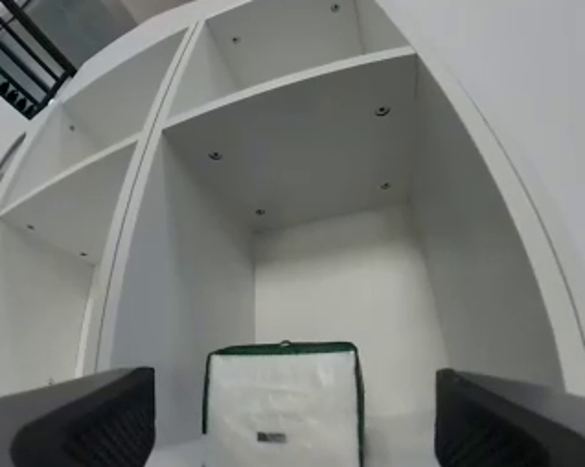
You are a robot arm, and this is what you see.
Query: Depth to the point at x=455, y=206, please. I need it in centimeters. Format: JSON
Result: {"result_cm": 20.9}
Query: Is the point at x=458, y=92 nearer than 10 centimetres to the camera or not? Format: JSON
Result: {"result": false}
Query: How far is the point at x=398, y=228 from me, looking through this camera in centimeters? Format: JSON
Result: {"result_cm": 39.0}
Query: For this image, determine the depth of the point at x=45, y=265. I need it in centimeters. Format: JSON
Result: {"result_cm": 44.1}
Query: I need the actual distance from the point at x=160, y=425 to the point at x=45, y=265, not the on-screen one. I need it in centimeters. Format: JSON
Result: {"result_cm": 47.5}
Query: Let me know the depth of the point at x=219, y=353. I need it in centimeters. Format: JSON
Result: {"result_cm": 14.9}
Query: How much further from the camera does the point at x=400, y=271 appear to be than the point at x=160, y=425 in centimeters? Format: JSON
Result: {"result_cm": 18.3}
